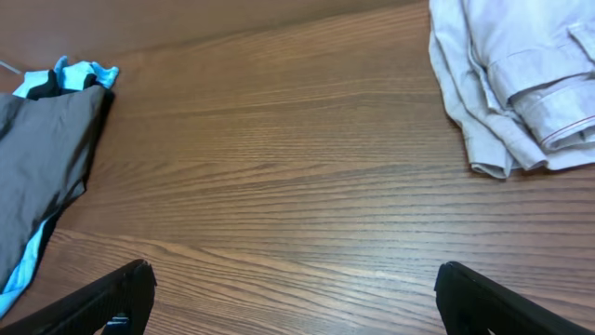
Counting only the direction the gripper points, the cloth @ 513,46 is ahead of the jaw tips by 23.6 centimeters.
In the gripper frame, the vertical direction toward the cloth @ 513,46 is up.
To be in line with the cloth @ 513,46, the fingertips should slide 20.7 centimeters to the right.
